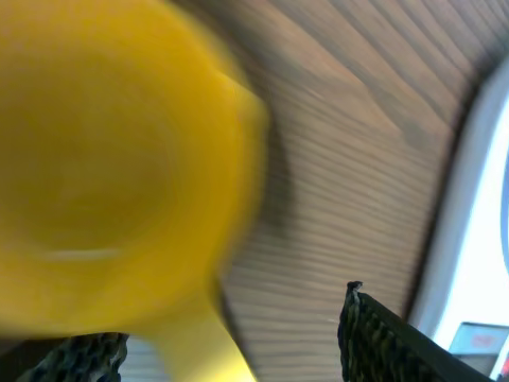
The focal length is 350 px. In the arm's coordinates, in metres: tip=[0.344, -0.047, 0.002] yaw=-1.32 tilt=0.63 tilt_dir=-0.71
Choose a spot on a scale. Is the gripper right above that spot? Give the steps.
Scale: at (492, 306)
Where the gripper would land: (203, 290)
Gap right in the image ≈ 0.149 m
Gap up in the image ≈ -0.031 m
Image right, in the arm's axes = (cos(yaw), sin(yaw)) = (cos(-1.32), sin(-1.32)) = (0.248, -0.969)
Image up, in the arm's axes = (-sin(yaw), cos(yaw)) = (0.969, 0.248)
Move = gap right * image right + gap up * image up = 0.149 * (0.248, -0.969) + (-0.031) * (0.969, 0.248) = (0.007, -0.152) m
New position = tip + move = (0.344, -0.047) + (0.007, -0.152) = (0.351, -0.199) m
Length of the move = sqrt(0.007^2 + (-0.152)^2) = 0.152 m
Lined up (within 0.02 m)? 0.152 >= 0.02, so no
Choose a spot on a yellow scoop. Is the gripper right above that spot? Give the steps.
Yellow scoop: at (77, 116)
Where the gripper would land: (203, 290)
Gap right in the image ≈ -0.035 m
Gap up in the image ≈ 0.052 m
Image right, in the arm's axes = (cos(yaw), sin(yaw)) = (cos(-1.32), sin(-1.32)) = (0.248, -0.969)
Image up, in the arm's axes = (-sin(yaw), cos(yaw)) = (0.969, 0.248)
Move = gap right * image right + gap up * image up = -0.035 * (0.248, -0.969) + 0.052 * (0.969, 0.248) = (0.042, 0.047) m
New position = tip + move = (0.344, -0.047) + (0.042, 0.047) = (0.386, 0.000) m
Length of the move = sqrt(0.042^2 + 0.047^2) = 0.063 m
Lined up (within 0.02 m)? 0.063 >= 0.02, so no
